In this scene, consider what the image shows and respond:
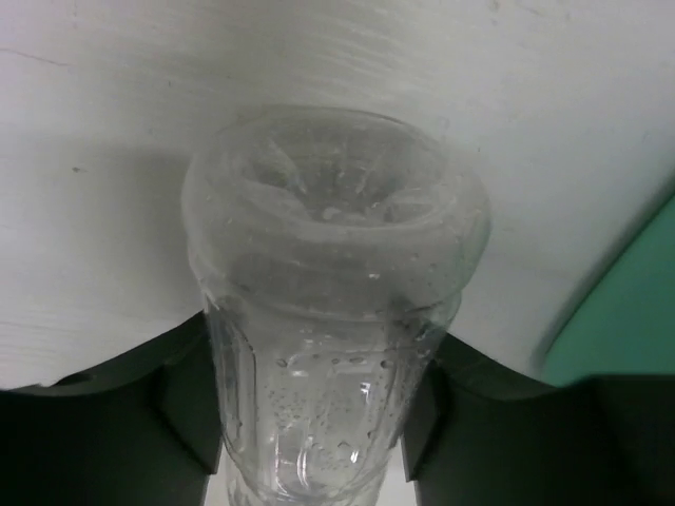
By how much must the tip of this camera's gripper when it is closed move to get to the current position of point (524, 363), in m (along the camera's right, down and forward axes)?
(0.095, 0.032, 0.039)

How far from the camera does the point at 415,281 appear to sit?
140 millimetres

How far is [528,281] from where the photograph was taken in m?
0.154

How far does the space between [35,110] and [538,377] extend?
21.9cm

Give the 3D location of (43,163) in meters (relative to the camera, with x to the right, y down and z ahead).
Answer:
(-0.078, -0.026, 0.112)

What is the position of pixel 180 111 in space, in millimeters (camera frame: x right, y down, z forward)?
(-38, -37, 105)

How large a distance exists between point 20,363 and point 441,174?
0.178 meters

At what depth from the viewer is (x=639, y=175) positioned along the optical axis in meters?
0.126

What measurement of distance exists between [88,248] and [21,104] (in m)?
0.046

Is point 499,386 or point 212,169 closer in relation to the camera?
point 499,386

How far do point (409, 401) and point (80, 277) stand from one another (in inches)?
4.49

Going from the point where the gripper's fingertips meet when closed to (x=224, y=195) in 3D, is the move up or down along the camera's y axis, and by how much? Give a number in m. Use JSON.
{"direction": "up", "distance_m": 0.034}

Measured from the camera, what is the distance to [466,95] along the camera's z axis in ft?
0.351

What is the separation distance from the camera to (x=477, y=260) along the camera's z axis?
14.5 cm

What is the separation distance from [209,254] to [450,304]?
9.0cm

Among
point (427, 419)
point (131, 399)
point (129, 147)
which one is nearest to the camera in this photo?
point (131, 399)

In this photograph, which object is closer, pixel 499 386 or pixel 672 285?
pixel 499 386

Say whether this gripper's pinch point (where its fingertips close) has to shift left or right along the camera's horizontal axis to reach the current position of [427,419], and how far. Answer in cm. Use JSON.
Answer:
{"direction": "right", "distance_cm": 2.6}

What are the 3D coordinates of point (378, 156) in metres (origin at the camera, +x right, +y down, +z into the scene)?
(0.013, -0.028, 0.115)

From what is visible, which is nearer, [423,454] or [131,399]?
[131,399]

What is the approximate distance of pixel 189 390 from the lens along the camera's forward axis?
0.313 feet

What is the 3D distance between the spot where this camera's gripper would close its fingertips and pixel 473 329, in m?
0.069

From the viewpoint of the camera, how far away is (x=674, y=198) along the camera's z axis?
13.0cm

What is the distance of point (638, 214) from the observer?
136 millimetres

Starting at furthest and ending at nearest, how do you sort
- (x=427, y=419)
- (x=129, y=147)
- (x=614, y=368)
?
(x=614, y=368) > (x=129, y=147) > (x=427, y=419)

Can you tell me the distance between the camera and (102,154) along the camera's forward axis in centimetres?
11.1

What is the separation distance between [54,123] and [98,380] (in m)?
0.072
